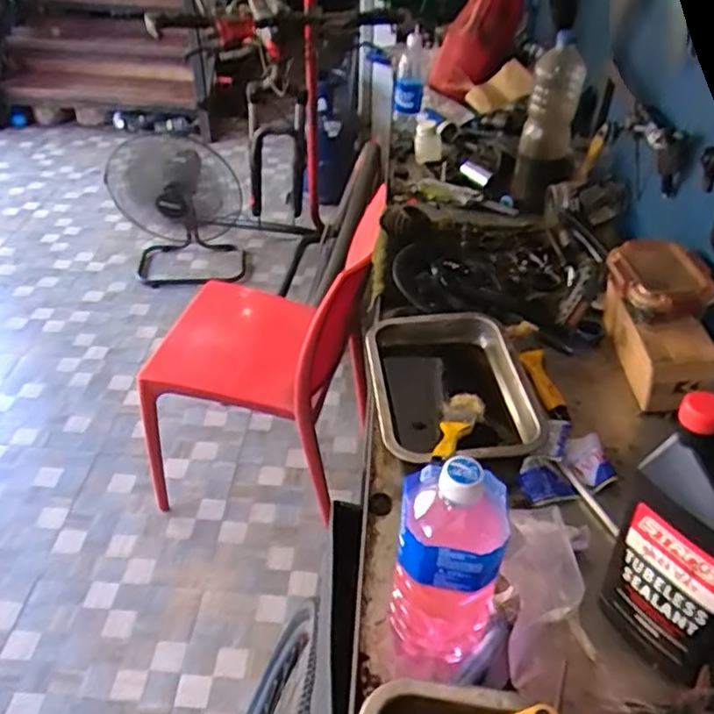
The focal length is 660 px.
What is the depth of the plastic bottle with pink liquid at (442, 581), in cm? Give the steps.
Edge pixels: (462, 455), (436, 680)
True size ≈ 18.4 cm
Size in the image = √((462 − 436)² + (680 − 455)²) = 226 px
Depth = focal length × true size / size in the image = 660 × 18.4 / 226 = 53.7 cm
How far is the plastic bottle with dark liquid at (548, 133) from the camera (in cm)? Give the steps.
Edge pixels: (568, 30), (535, 214)
True size ≈ 32.7 cm
Size in the image = √((568 − 535)² + (214 − 30)²) = 187 px
Depth = focal length × true size / size in the image = 660 × 32.7 / 187 = 115.4 cm
